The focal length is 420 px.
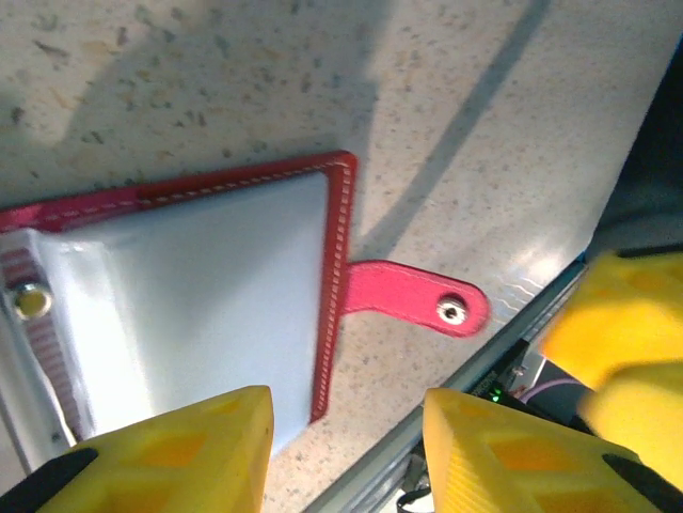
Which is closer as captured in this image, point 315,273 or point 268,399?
point 268,399

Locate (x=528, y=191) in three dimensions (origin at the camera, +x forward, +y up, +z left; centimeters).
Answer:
(25.3, 3.9, -11.5)

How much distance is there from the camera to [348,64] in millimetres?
105

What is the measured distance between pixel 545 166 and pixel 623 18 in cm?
9.9

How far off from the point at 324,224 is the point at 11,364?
7.2cm

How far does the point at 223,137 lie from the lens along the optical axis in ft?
0.29

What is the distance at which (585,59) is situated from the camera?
0.23 metres

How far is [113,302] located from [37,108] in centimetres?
3.4

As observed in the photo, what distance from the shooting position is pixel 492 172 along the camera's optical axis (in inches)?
7.89

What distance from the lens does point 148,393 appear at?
0.09 meters

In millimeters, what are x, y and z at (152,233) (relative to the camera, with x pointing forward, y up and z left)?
(75, 4, 34)

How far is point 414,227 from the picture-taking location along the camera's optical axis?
16.6cm

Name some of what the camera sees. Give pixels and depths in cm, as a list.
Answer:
- card holder (181,267): 8.3 cm

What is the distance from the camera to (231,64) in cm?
8.2

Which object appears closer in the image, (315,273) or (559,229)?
(315,273)

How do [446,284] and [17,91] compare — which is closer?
[17,91]

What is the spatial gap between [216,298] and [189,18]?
55 millimetres

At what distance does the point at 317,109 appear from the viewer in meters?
0.10
